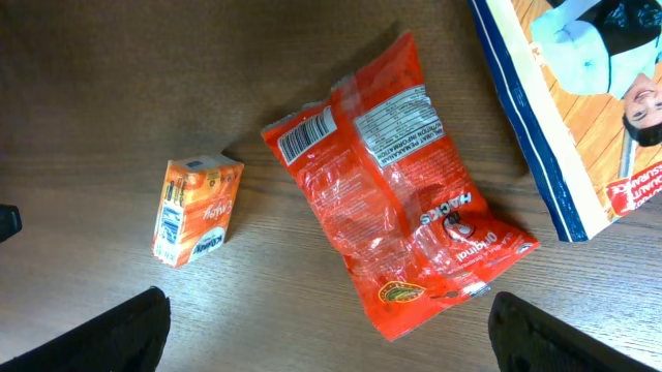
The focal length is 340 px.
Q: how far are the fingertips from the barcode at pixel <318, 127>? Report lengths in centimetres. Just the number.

12.2

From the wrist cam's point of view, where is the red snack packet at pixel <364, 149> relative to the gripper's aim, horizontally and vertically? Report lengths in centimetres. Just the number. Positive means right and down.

+1.9, -1.3

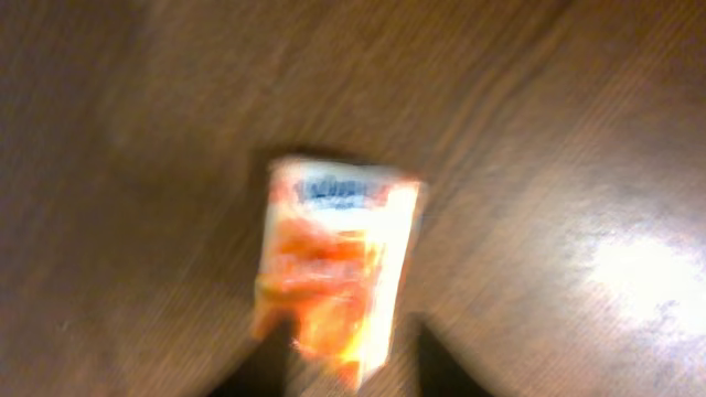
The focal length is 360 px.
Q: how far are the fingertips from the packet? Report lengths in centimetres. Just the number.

4.9

